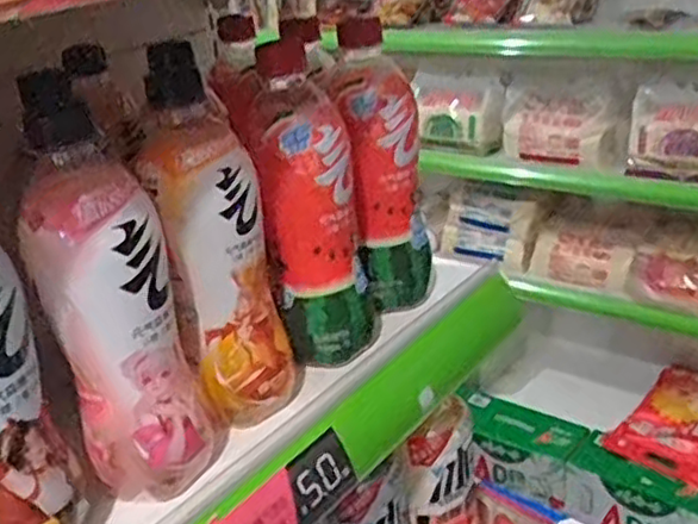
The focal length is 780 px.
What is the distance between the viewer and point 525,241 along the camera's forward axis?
2030 mm

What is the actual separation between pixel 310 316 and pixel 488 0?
1.637 meters

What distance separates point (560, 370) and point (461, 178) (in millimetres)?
745

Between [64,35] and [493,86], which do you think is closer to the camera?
[64,35]

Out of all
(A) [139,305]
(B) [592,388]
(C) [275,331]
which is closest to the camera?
(A) [139,305]

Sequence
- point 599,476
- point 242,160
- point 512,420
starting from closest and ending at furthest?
1. point 242,160
2. point 599,476
3. point 512,420

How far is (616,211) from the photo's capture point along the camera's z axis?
1778 millimetres

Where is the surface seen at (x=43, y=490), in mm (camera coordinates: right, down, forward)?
(-143, 106, 364)

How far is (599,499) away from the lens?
6.048 ft

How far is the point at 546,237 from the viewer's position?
6.406 ft

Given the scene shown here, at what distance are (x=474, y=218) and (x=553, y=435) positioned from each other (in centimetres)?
59.1

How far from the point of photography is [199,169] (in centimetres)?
41.0

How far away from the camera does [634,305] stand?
72.55 inches

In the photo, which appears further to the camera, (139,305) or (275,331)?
(275,331)

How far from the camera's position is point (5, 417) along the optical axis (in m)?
0.344

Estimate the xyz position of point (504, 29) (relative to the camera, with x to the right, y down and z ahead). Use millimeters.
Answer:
(355, -532, 1789)

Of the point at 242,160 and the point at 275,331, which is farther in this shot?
the point at 275,331

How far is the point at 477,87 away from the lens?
191.9cm

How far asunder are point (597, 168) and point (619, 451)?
26.64 inches

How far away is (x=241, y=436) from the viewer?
0.471m

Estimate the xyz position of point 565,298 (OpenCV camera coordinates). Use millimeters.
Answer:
(538, 90, 1960)

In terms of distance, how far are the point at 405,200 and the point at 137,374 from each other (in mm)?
233

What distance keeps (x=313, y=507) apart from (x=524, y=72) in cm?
150.7
